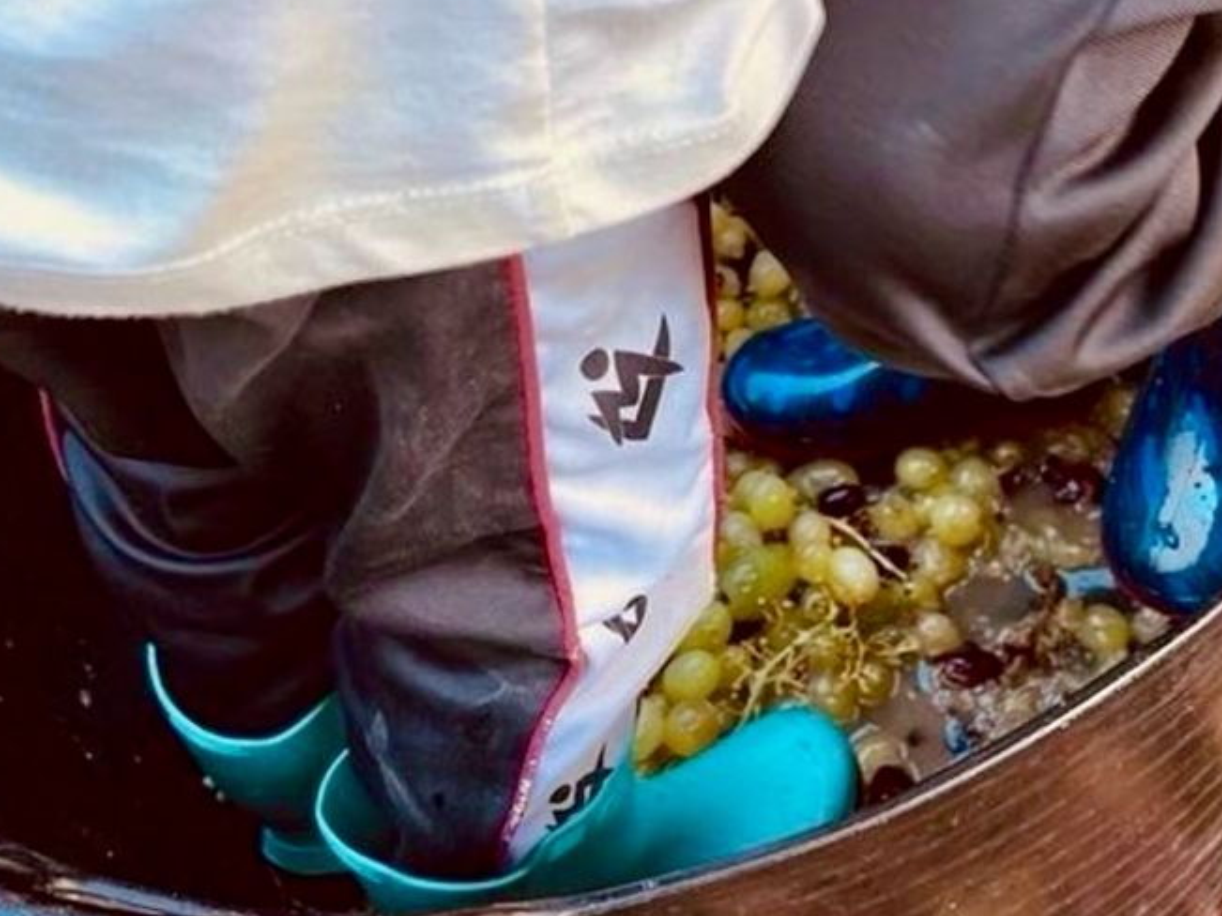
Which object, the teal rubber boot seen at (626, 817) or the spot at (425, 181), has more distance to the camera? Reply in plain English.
The teal rubber boot seen at (626, 817), I'd say.
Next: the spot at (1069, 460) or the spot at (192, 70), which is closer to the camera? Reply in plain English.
The spot at (192, 70) sits closer.
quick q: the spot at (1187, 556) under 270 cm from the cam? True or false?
true
